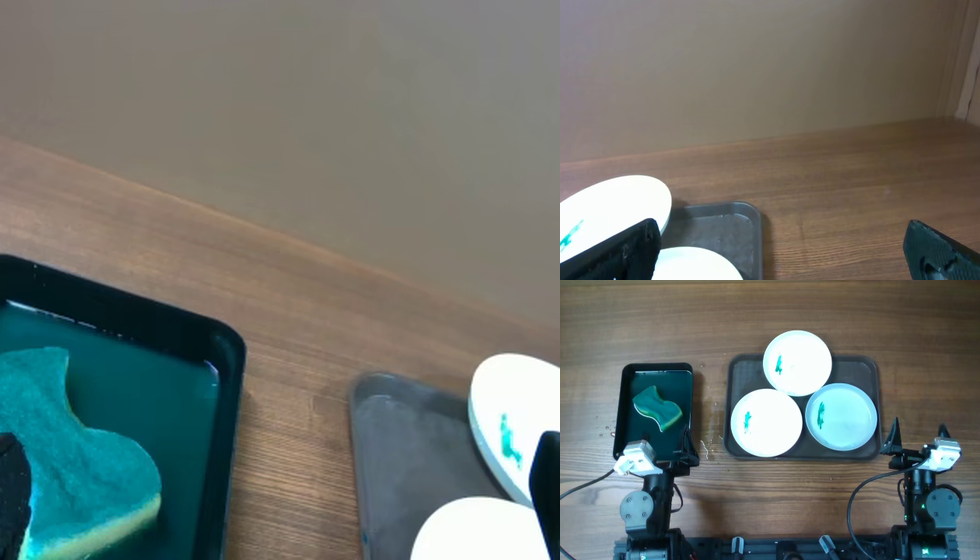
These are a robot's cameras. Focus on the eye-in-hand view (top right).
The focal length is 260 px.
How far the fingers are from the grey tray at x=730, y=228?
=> about 0.289 m
